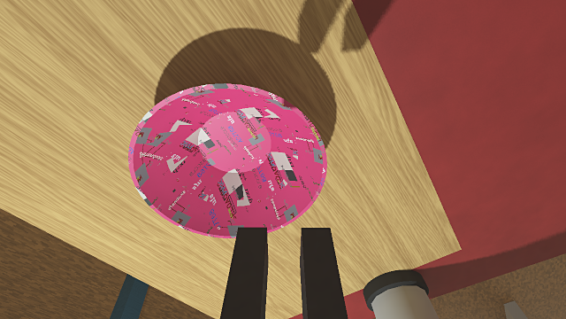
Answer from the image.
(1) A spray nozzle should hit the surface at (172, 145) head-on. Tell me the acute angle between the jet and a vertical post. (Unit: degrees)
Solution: 48
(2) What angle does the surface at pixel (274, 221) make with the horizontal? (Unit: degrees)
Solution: 55
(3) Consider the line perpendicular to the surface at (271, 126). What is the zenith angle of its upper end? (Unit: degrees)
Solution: 46
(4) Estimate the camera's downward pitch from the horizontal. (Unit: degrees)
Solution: 54
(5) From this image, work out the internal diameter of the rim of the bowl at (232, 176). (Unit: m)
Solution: 0.14
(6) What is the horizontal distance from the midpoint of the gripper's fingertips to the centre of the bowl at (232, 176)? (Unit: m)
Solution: 0.04
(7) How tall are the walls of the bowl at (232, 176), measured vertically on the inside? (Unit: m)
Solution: 0.04
